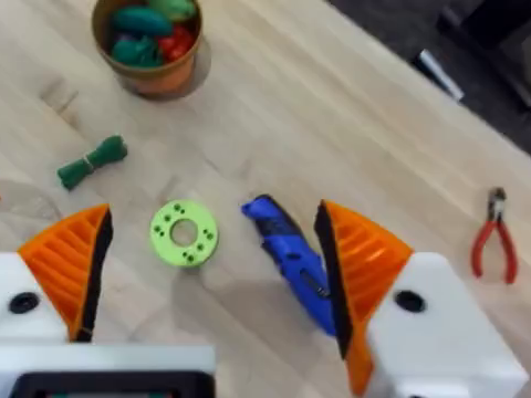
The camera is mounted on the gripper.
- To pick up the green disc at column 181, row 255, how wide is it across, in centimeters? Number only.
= 8.6
